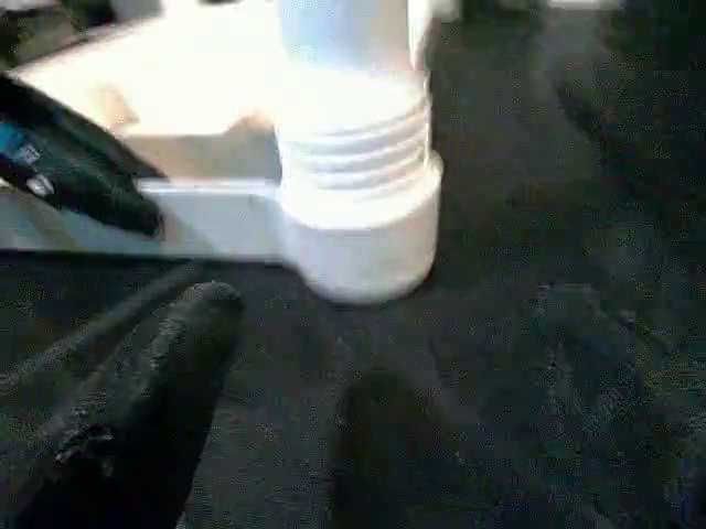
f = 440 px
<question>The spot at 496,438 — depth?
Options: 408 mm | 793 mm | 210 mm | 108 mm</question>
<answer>108 mm</answer>
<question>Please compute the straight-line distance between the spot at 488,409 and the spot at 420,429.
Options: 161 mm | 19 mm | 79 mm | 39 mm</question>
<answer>19 mm</answer>
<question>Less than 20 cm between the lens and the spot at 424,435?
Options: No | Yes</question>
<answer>Yes</answer>
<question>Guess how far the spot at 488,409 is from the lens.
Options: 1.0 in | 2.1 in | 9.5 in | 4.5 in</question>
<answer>4.5 in</answer>
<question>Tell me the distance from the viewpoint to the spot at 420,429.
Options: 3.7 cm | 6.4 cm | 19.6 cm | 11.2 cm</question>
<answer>11.2 cm</answer>
